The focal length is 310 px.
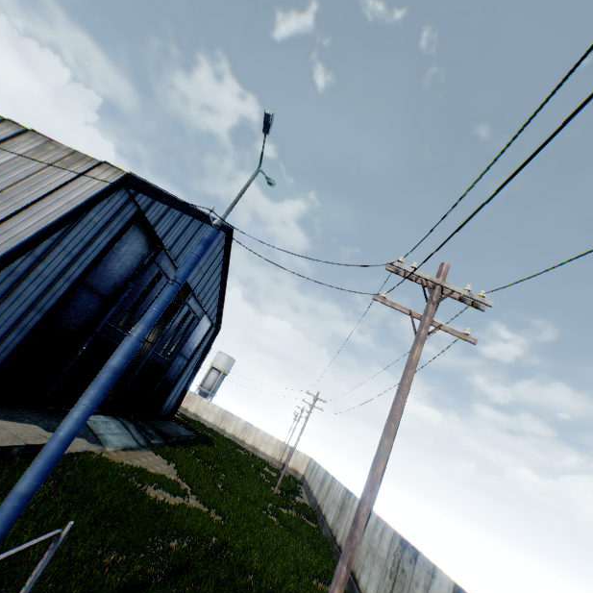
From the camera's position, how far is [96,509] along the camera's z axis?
397 inches

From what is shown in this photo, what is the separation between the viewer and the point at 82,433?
15.9 metres

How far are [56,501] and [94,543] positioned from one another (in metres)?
2.02

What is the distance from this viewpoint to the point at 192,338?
29664 millimetres

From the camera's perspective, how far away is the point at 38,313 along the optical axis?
1304cm

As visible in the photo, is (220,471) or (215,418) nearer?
(220,471)

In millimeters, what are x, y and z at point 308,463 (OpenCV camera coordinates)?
(1807, 26502, 48613)

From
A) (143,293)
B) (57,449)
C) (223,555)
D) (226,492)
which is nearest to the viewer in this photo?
(57,449)

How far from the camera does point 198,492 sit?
16933 mm

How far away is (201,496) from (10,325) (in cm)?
1263

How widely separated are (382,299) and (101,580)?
9.15 metres

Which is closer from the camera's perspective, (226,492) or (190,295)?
(226,492)

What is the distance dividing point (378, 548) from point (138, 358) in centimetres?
3042

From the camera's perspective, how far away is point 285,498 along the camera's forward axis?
28.0m

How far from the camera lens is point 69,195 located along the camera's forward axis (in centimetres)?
1255

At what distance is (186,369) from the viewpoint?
3177 cm

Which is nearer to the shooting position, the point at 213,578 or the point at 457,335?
the point at 457,335

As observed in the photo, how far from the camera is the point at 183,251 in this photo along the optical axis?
21443 mm

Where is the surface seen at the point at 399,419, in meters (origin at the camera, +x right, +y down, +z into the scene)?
(1.92, 2.30, 5.76)

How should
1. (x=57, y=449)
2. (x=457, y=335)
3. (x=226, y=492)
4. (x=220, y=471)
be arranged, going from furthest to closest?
1. (x=220, y=471)
2. (x=226, y=492)
3. (x=457, y=335)
4. (x=57, y=449)

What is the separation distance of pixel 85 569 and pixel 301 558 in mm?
11591

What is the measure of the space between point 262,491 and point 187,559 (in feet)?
54.1

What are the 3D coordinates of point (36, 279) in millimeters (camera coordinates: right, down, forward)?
(-10485, -693, 12260)
